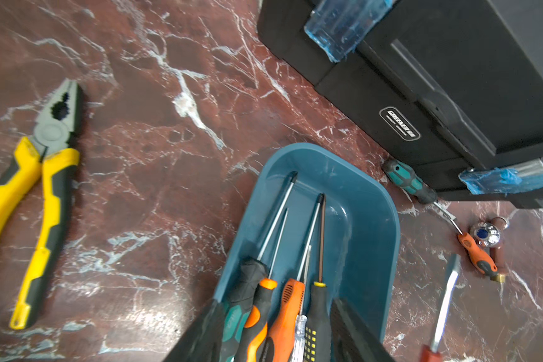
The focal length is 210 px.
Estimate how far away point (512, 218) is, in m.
0.446
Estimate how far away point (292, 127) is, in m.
0.266
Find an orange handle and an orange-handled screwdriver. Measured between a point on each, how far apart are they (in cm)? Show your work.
Orange handle: pixel (482, 259), depth ≈ 35.2 cm
Orange-handled screwdriver: pixel (246, 358), depth ≈ 18.8 cm
Gap across the image ≈ 37.1 cm
Depth gap = 35.2 − 18.8 = 16.4 cm
Distance = √(gap across the image² + depth gap²) = √(37.1² + 16.4²) = 40.6 cm
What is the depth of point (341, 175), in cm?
22.1
